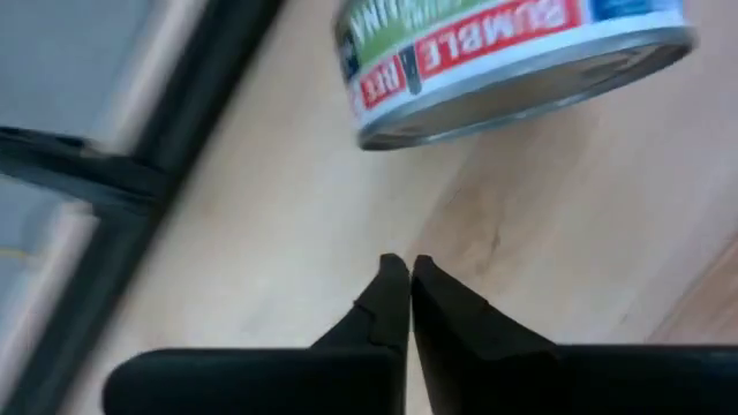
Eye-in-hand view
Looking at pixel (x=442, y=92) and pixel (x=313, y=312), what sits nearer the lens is pixel (x=442, y=92).
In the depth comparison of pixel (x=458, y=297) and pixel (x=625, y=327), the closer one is pixel (x=458, y=297).
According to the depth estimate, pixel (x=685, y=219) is 14.8 cm from the camera.
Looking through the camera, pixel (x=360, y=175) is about 16.0 cm away.
